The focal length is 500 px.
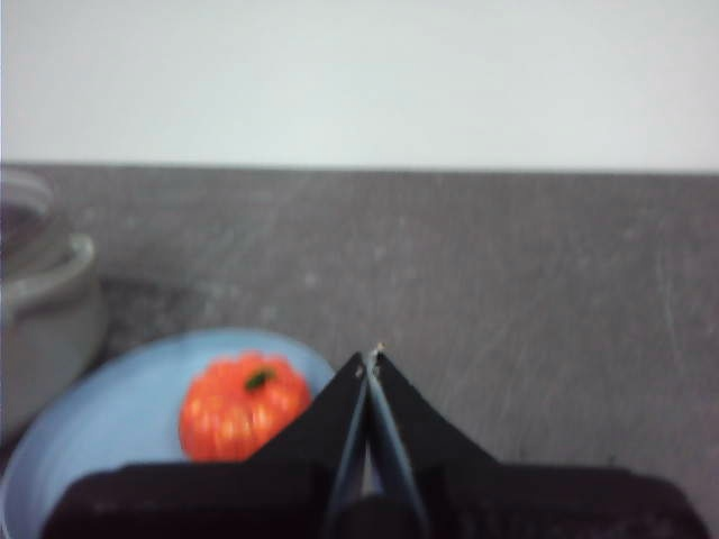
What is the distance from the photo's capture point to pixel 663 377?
14.96 inches

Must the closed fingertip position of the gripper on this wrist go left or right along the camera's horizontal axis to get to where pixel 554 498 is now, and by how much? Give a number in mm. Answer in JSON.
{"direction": "right", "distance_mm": 20}

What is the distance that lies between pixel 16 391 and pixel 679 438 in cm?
42.5

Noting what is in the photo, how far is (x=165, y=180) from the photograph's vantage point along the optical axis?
787 millimetres

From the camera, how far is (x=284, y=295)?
0.497 m

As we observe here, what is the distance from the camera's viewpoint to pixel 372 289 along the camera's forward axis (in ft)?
1.643

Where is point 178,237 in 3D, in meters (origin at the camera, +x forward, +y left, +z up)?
(0.617, 0.231, 0.037)

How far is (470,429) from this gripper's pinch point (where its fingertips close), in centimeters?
23.9

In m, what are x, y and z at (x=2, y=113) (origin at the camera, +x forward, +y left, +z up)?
(0.867, 0.626, 0.264)

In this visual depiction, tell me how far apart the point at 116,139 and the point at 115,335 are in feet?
1.743

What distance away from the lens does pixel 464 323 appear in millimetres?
447

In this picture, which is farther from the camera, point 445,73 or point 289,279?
point 445,73

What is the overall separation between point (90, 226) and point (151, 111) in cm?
26.4

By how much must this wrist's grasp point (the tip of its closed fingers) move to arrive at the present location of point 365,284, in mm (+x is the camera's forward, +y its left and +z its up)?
(376, 3, 9)

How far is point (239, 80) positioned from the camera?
777 mm

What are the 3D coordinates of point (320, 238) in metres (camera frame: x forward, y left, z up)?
(0.600, 0.057, 0.035)

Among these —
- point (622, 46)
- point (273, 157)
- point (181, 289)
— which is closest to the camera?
point (181, 289)

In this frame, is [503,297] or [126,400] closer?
[126,400]

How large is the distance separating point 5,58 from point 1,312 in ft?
2.427

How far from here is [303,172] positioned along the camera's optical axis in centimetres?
80.1

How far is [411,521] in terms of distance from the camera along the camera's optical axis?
0.075 metres

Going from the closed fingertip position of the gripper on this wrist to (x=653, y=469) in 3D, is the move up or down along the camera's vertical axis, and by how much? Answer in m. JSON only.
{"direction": "down", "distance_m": 0.099}

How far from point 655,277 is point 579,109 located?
1.083 ft

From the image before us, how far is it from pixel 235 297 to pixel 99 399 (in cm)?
16.1

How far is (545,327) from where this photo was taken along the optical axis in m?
0.437

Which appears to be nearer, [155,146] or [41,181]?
[41,181]

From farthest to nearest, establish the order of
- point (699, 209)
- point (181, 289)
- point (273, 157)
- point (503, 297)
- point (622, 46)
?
point (273, 157)
point (622, 46)
point (699, 209)
point (181, 289)
point (503, 297)
